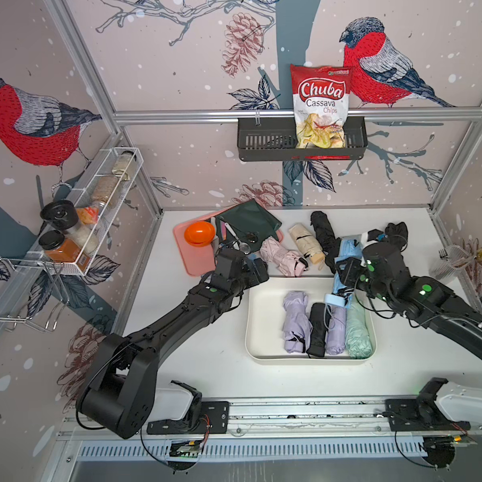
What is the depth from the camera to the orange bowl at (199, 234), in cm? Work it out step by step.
Edges: (184, 234), (214, 234)
Real size ~ 10.8 cm
Size in the image = 214 - 184 = 30 px
Focal length ~ 290 px
Distance = focal length * real size / size in the image = 290 * 10.8 / 30 = 104.4 cm
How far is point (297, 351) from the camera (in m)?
0.84
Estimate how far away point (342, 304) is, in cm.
74.3
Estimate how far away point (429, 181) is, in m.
1.21
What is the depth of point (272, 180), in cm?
120.0
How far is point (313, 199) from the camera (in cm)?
125.2
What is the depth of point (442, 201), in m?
1.22
